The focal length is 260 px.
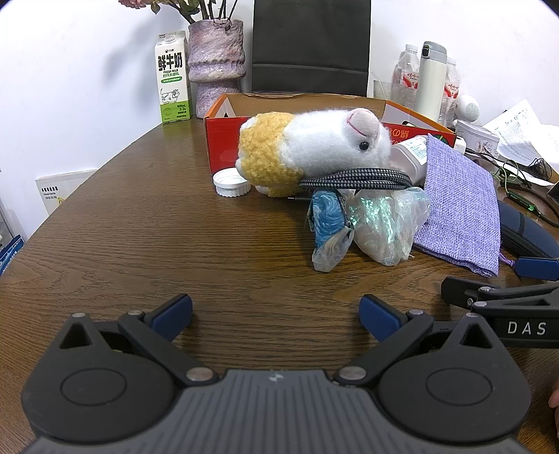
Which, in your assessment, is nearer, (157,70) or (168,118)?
(157,70)

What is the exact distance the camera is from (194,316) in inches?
5.86

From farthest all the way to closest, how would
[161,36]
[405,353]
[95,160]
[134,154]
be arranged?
[95,160] > [161,36] > [134,154] > [405,353]

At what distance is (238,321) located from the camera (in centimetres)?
14.7

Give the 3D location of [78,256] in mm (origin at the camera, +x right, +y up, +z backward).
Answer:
(-181, -20, -187)

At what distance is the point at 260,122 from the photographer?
17.9 centimetres

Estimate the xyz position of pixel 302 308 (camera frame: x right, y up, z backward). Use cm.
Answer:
(1.5, -4.5, -15.6)

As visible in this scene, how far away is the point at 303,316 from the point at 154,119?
0.727 metres

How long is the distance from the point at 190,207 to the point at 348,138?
0.163m

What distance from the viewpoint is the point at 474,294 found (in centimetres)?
11.8

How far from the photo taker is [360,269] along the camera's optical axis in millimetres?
181

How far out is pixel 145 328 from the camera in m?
0.080

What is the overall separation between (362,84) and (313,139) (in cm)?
43.9

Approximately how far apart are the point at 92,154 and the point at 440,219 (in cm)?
97.2

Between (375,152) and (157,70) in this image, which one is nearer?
(375,152)

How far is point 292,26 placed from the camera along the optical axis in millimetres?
417

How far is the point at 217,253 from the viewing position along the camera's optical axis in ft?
0.638

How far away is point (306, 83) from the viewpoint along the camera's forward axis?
0.493 m

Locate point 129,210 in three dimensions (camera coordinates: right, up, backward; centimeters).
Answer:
(-15.7, 2.5, -24.5)

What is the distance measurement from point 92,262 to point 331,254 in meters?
0.194

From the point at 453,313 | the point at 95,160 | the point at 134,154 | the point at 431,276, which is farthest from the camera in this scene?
the point at 95,160

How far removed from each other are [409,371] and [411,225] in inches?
5.27

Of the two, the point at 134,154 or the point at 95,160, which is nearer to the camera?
the point at 134,154
